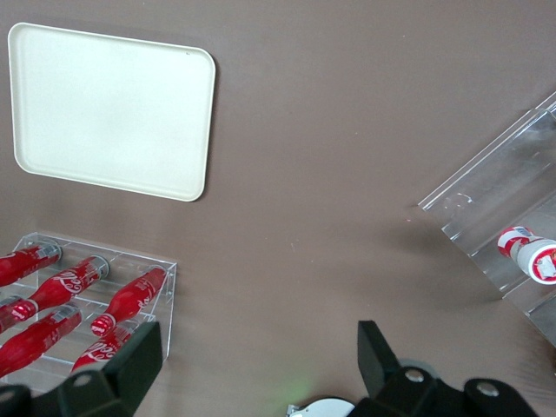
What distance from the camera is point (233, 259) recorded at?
0.644 m

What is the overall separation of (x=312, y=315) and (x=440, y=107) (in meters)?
0.427

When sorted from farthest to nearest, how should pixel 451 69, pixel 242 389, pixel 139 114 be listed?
pixel 242 389 > pixel 139 114 > pixel 451 69

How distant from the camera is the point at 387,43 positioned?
0.538m

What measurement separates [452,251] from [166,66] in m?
0.579

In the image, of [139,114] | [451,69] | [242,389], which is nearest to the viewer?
[451,69]

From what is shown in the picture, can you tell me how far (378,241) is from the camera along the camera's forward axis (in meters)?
0.612

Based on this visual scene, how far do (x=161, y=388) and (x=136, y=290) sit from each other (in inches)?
12.18

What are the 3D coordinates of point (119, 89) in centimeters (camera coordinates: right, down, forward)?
(-28.0, -19.8, 59.2)

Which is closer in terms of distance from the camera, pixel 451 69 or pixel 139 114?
pixel 451 69

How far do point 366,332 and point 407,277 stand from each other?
1.777 feet

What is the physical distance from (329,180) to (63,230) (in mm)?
512

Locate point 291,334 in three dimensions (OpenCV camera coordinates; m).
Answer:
(0.016, 0.247, 0.666)

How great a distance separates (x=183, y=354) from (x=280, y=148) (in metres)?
0.460

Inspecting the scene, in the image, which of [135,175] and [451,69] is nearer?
[451,69]

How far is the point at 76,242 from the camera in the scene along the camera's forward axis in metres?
0.665

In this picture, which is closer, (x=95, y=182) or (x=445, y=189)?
(x=445, y=189)

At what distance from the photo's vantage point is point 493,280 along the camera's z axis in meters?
0.609

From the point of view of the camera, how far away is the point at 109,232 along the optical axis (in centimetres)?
65.4

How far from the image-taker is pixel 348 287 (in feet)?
2.087

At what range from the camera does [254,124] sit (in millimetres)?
584

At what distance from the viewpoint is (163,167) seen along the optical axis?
24.08 inches

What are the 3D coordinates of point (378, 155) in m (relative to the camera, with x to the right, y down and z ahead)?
(0.159, -0.085, 0.578)
